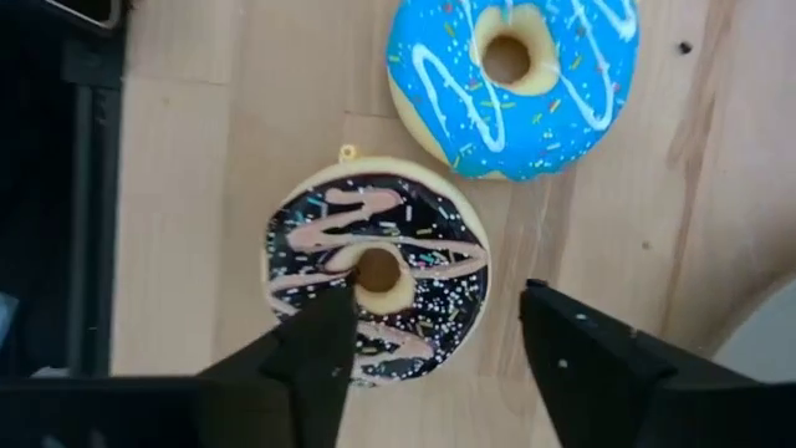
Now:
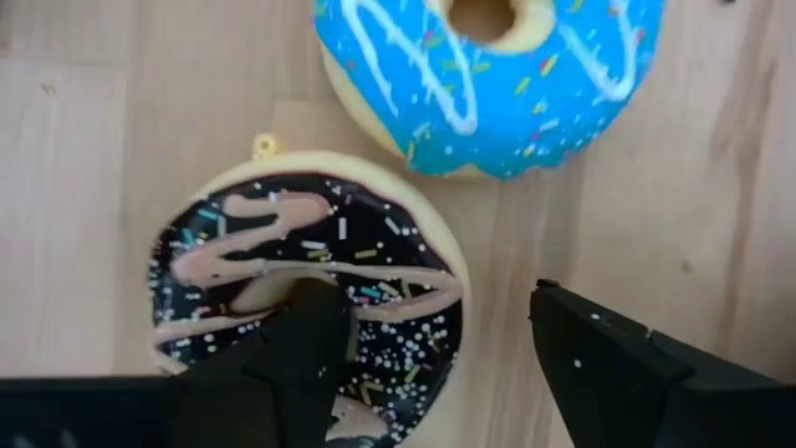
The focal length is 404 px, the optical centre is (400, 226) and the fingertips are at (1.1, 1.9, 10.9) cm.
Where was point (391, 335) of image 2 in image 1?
[440, 288]
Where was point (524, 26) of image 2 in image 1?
[537, 75]
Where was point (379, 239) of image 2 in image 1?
[434, 221]
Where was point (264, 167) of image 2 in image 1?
[351, 168]
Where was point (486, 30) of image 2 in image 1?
[509, 72]
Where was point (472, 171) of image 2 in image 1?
[497, 175]
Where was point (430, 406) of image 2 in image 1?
[463, 337]
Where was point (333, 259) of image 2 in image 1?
[401, 234]
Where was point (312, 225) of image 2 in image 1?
[387, 211]
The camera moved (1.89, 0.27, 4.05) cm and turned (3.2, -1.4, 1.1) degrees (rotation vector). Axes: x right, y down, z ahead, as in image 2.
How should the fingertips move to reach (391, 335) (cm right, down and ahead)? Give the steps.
In image 1: (440, 288)
Lens distortion: small
Corrected for the turn = (440, 288) rotated by (-3.2, 1.4, -1.1) degrees = (452, 311)
Parallax in x = 452 - 391 = 61 px
Pixels from centre = 452 - 400 = 52 px
Depth = (focal length * move right - pixels from centre * move ahead) / parallax = (404 * 1.89 - 52 * 4.05) / 61 = (763.56 - 210.6) / 61 = 552.96 / 61 = 9.1 cm
Right of the camera = (x - centre x) * depth / focal length = (391 - 400) * 9.1 / 404 = -0.2 cm
Down from the camera = (y - centre y) * depth / focal length = (335 - 226) * 9.1 / 404 = 2.5 cm
From the fingertips = (right, down, depth) - fingertips = (-0.2, 2.5, 9.1) - (1.1, 1.9, 10.9) = (-1.3, 0.6, -1.8) cm
Is that point where the fingertips would close? yes
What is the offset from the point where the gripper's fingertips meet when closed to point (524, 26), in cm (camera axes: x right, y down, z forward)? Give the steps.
In image 1: (537, 75)
Lens distortion: small
Corrected for the turn = (537, 75) rotated by (-3.2, 1.4, -1.1) degrees = (543, 96)
Parallax in y = 96 - 26 = 70 px
Pixels from centre = 96 - 226 = -130 px
Depth = (focal length * move down - pixels from centre * move ahead) / parallax = (404 * 0.27 - (-130) * 4.05) / 70 = (109.08 - (-526.5)) / 70 = 635.58 / 70 = 9.1 cm
Right of the camera = (x - centre x) * depth / focal length = (524 - 400) * 9.1 / 404 = 2.8 cm
Down from the camera = (y - centre y) * depth / focal length = (26 - 226) * 9.1 / 404 = -4.5 cm
From the fingertips = (right, down, depth) - fingertips = (2.8, -4.5, 9.1) - (1.1, 1.9, 10.9) = (1.7, -6.4, -1.8) cm
Is that point where the fingertips would close? no
